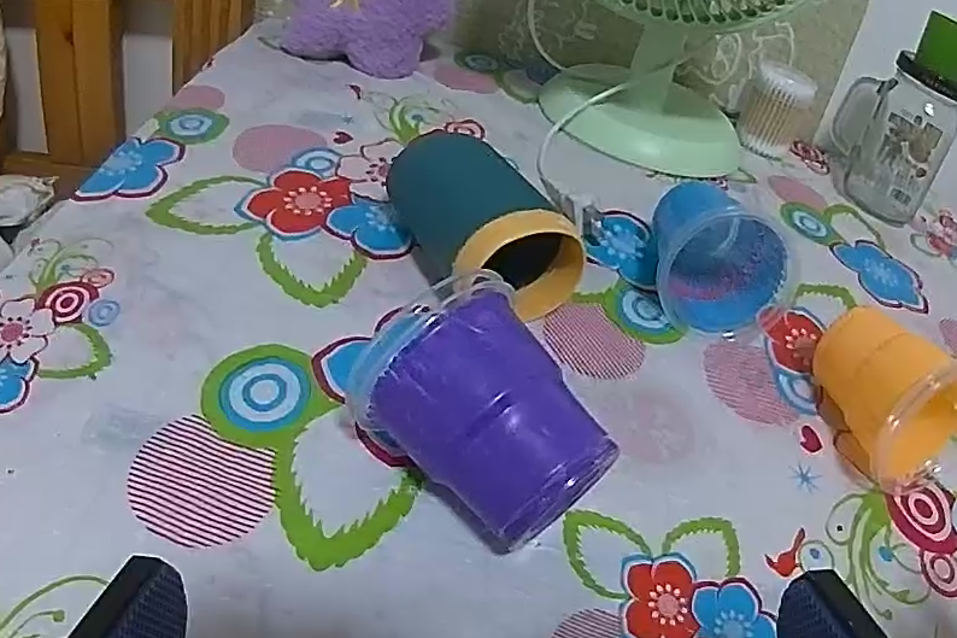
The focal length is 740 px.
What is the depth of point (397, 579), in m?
0.250
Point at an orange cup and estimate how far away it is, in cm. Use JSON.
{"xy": [899, 391], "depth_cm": 30.0}
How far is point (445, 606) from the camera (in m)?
0.246
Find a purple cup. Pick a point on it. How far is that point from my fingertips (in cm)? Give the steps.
Where the fingertips would meet: pixel (473, 547), depth ≈ 13.1 cm
Purple cup: pixel (457, 386), depth ≈ 25.6 cm
Ahead = object depth − fingertip depth = 25.6 − 13.1 = 12.5 cm
Right of the fingertips ≈ -0.6 cm
Down from the fingertips ≈ -2.4 cm
Distance = √(ahead² + right² + down²) = √(12.5² + (-0.6)² + (-2.4)²) = 12.7 cm
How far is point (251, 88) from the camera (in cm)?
51.3
